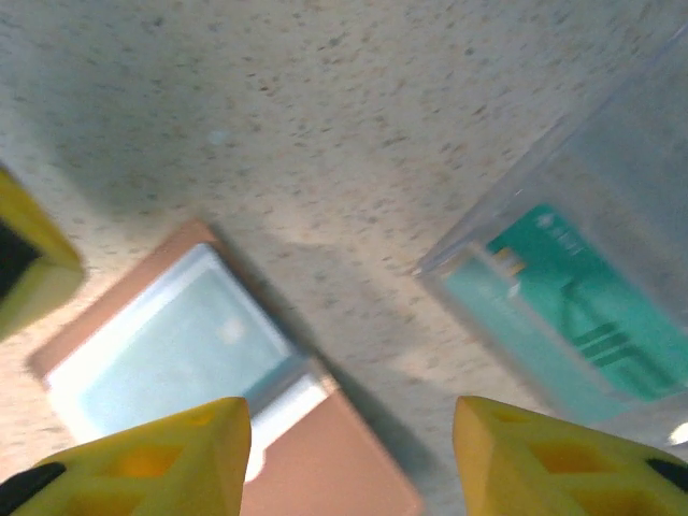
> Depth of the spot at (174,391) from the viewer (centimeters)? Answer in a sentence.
Measured from the camera, the spot at (174,391) is 17.9 cm away.
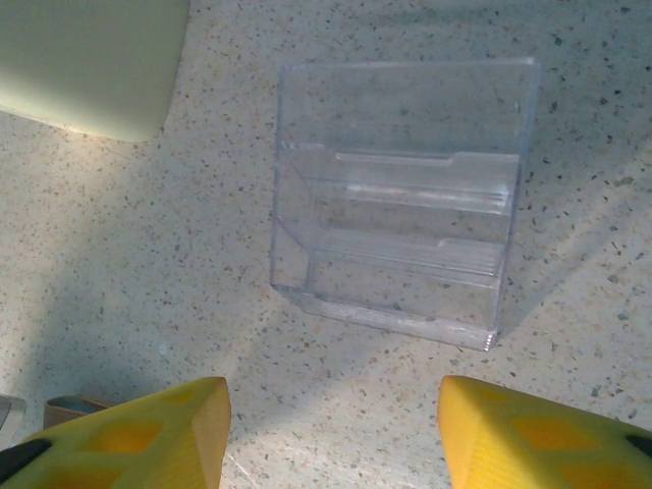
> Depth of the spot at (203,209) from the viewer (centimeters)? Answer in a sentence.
Measured from the camera, the spot at (203,209) is 26.4 cm away.
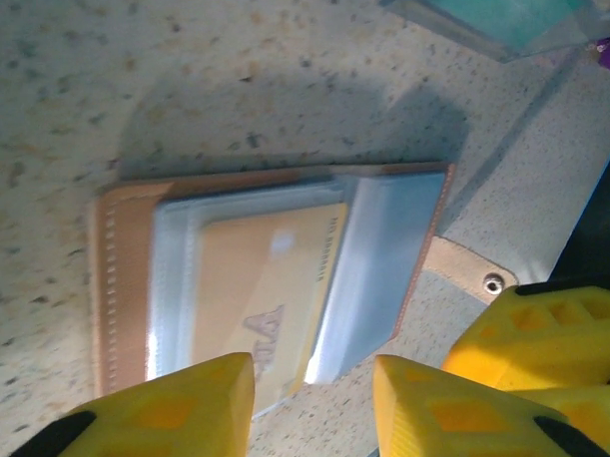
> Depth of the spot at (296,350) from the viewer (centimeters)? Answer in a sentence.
Measured from the camera, the spot at (296,350) is 14.8 cm away.
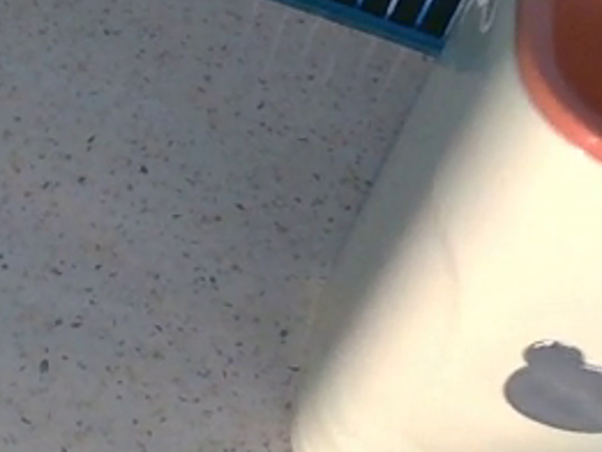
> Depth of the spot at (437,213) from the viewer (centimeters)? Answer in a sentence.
Measured from the camera, the spot at (437,213) is 22.8 cm away.
